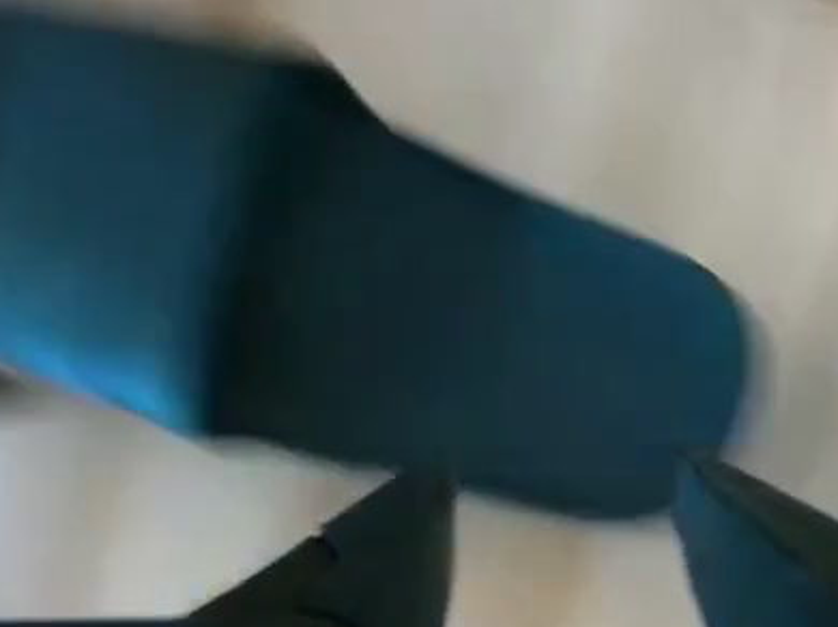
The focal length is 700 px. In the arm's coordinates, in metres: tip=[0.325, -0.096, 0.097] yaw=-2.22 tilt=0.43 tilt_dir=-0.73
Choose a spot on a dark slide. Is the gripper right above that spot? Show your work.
Dark slide: at (80, 235)
Where the gripper would land: (526, 445)
Error right in the picture ≈ -0.115 m
Error up in the picture ≈ 0.055 m
Picture right, in the arm's axes = (cos(yaw), sin(yaw)) = (cos(-2.22), sin(-2.22)) = (-0.605, -0.797)
Picture up, in the arm's axes = (-sin(yaw), cos(yaw)) = (0.797, -0.605)
Move = error right × picture right + error up × picture up = -0.115 × (-0.605, -0.797) + 0.055 × (0.797, -0.605) = (0.113, 0.058) m
Goal = tip + move = (0.325, -0.096) + (0.113, 0.058) = (0.438, -0.038) m
Distance to move = √(0.113² + 0.058²) = 0.127 m
Lined up (within 0.02 m)? 0.127 ≥ 0.02, so no
